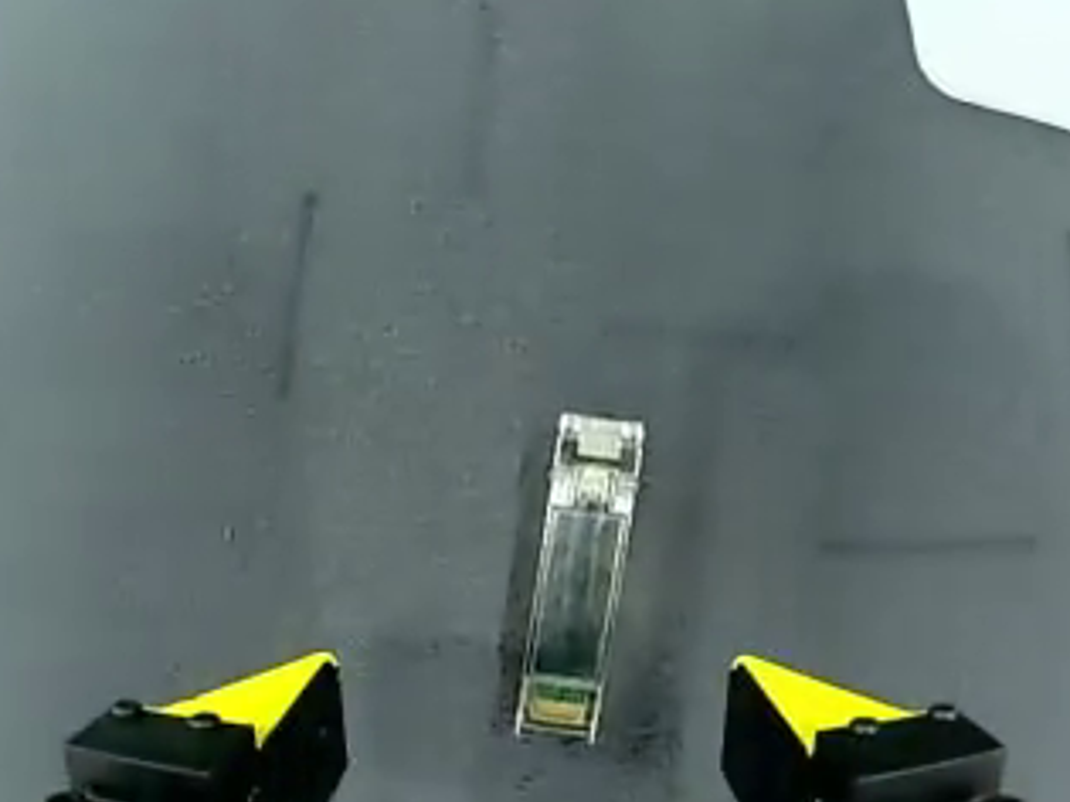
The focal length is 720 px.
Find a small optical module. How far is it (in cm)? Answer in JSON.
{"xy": [575, 579], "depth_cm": 11.7}
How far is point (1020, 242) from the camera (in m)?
0.127
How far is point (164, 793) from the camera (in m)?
0.065
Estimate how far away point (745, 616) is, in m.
0.121
